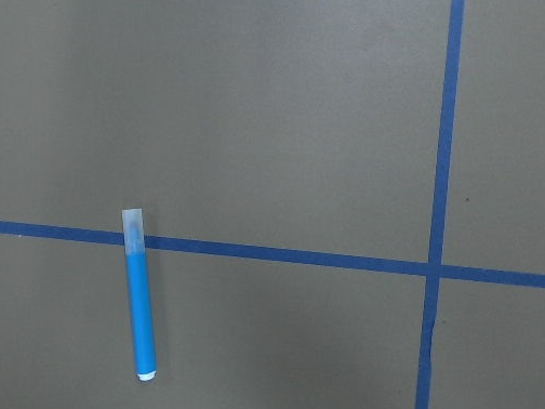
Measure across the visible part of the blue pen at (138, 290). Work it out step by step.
True span ~ 13.3 cm
Edges: (131, 209), (147, 380)
Span in pixels = sqrt((147 - 131)**2 + (380 - 209)**2) = 172 px
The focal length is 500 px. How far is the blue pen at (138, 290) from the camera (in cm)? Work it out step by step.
Distance from the camera = focal length * true span / span in pixels = 500 * 13.3 / 172 = 38.7 cm
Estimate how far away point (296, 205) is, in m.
0.395
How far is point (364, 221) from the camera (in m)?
0.391
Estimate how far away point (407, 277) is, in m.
0.387
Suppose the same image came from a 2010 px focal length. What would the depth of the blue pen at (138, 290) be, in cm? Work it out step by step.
Distance from the camera = focal length * true span / span in pixels = 2010 * 13.3 / 172 = 155.4 cm
